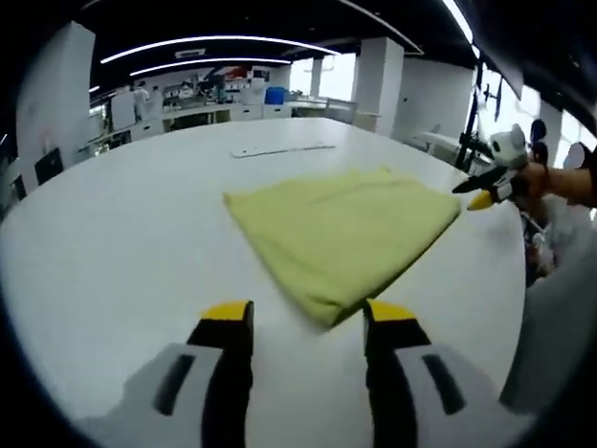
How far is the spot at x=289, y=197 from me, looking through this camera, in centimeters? 29 centimeters
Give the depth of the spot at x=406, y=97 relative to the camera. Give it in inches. 148 inches
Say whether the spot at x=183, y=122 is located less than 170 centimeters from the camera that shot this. No
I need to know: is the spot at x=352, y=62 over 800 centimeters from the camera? No
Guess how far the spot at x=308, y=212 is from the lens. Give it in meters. 0.26 meters
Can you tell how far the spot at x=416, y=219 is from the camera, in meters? 0.27 meters
